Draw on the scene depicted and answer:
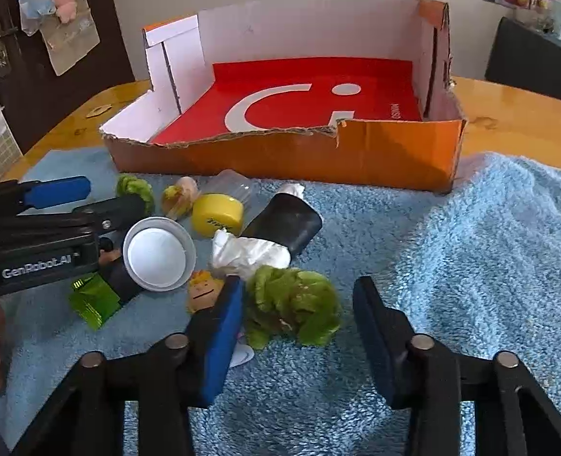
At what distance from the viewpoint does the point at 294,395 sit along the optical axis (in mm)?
108

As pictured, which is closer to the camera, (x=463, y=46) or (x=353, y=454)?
(x=353, y=454)

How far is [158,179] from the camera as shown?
0.223 meters

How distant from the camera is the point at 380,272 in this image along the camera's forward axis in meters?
0.140

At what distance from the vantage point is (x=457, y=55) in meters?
0.941

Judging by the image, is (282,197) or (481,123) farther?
(481,123)

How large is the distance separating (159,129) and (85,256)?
21.8 cm

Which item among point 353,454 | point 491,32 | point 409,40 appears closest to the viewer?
point 353,454

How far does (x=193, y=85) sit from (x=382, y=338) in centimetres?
35.3

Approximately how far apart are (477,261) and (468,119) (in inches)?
7.47

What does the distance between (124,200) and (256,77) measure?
0.261 m

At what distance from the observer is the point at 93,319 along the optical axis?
0.456 feet

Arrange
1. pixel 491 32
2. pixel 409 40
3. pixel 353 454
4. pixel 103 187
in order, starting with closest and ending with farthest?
1. pixel 353 454
2. pixel 103 187
3. pixel 409 40
4. pixel 491 32

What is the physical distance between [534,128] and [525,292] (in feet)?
0.771

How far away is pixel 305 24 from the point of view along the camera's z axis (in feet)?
0.938

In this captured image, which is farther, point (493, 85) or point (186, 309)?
point (493, 85)

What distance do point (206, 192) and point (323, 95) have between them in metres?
0.186

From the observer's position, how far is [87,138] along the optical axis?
346mm

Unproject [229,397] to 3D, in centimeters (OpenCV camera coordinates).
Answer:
(-2.3, 7.3, 11.2)

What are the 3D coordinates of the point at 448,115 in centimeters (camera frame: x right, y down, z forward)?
(11.3, -7.5, 16.8)

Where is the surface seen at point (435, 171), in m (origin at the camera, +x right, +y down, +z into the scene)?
(0.093, -0.033, 0.160)

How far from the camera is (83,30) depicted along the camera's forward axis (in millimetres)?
930

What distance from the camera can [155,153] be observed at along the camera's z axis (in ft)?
0.659
